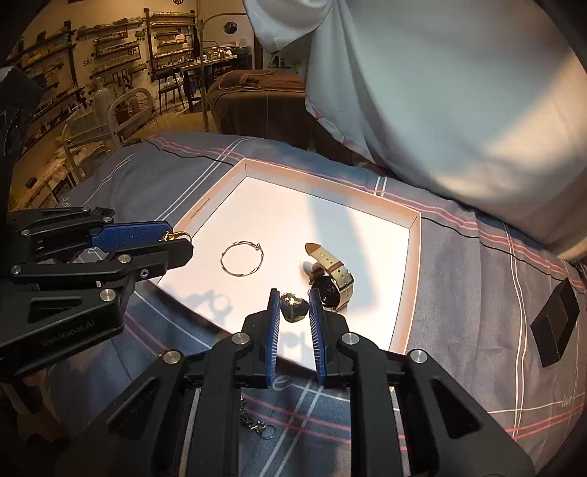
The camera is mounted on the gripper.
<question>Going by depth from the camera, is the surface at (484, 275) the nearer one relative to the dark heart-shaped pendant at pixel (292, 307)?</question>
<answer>No.</answer>
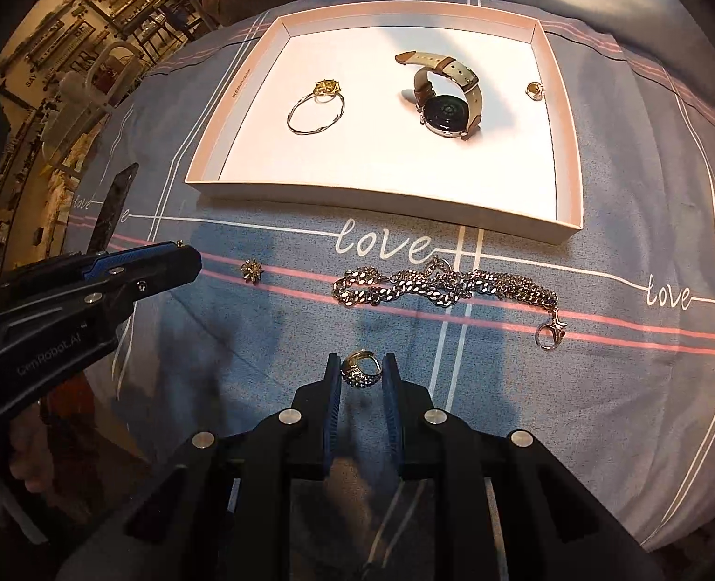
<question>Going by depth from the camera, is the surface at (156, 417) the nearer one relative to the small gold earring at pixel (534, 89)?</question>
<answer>No.</answer>
